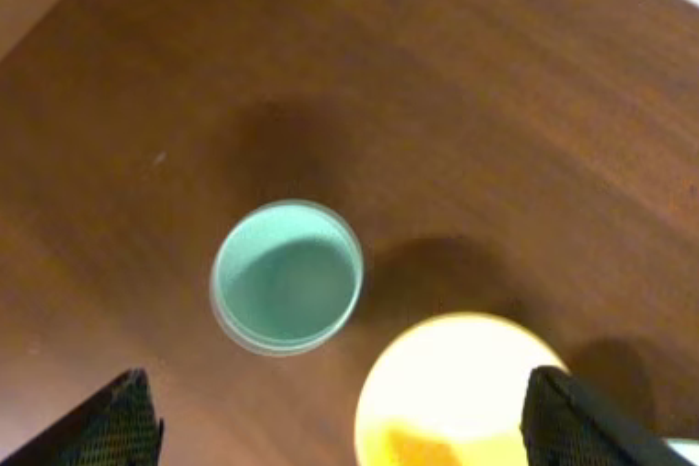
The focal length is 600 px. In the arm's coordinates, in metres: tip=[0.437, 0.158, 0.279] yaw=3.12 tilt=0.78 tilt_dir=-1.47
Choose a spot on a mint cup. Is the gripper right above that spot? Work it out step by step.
Mint cup: pixel (290, 266)
Going straight down, the gripper lands at: (399, 391)
Error right in the image ≈ -0.072 m
Error up in the image ≈ 0.077 m
Image right, in the arm's axes = (cos(yaw), sin(yaw)) = (cos(3.12), sin(3.12)) = (-1.000, 0.022)
Image up, in the arm's axes = (-sin(yaw), cos(yaw)) = (-0.022, -1.000)
Move = error right × image right + error up × image up = -0.072 × (-1.000, 0.022) + 0.077 × (-0.022, -1.000) = (0.070, -0.079) m
Target = tip + move = (0.437, 0.158) + (0.070, -0.079) = (0.507, 0.079) m
Length of the move = √(0.070² + (-0.079)²) = 0.106 m
Lined up (within 0.02 m)? 0.106 ≥ 0.02, so no
